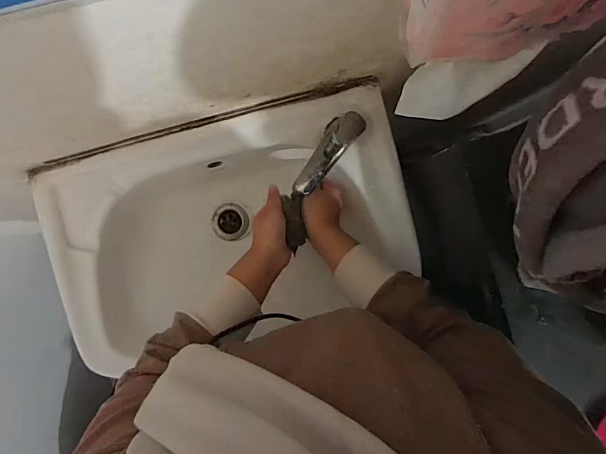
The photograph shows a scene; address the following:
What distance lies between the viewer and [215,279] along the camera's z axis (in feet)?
2.314

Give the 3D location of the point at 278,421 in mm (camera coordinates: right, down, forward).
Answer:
(-16, 121, 250)

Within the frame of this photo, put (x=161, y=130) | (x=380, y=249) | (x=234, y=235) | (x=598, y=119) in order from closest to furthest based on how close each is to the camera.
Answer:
(x=598, y=119) → (x=161, y=130) → (x=380, y=249) → (x=234, y=235)

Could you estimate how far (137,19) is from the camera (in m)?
0.280

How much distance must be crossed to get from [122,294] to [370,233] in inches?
15.39

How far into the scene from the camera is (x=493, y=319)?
1.534 feet

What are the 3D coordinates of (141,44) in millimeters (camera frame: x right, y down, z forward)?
(-130, -147, 314)

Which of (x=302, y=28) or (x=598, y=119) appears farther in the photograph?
(x=302, y=28)

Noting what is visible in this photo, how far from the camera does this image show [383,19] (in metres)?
0.401

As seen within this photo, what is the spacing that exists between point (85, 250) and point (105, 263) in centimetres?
3.5

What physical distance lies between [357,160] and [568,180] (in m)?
0.380

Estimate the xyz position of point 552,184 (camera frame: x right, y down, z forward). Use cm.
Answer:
(13.2, -2.3, 22.9)

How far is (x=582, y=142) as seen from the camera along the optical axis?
210 mm

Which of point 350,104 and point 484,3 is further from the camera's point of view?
point 350,104

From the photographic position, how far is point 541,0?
274 mm

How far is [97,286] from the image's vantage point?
0.578 metres

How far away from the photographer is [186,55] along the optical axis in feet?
1.149

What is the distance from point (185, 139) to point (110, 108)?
0.732ft

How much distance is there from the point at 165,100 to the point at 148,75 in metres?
0.072

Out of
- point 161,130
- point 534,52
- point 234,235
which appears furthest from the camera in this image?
point 234,235

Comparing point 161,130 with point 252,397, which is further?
point 161,130

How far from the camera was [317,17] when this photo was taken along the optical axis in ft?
1.166

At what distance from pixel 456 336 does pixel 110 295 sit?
480 millimetres
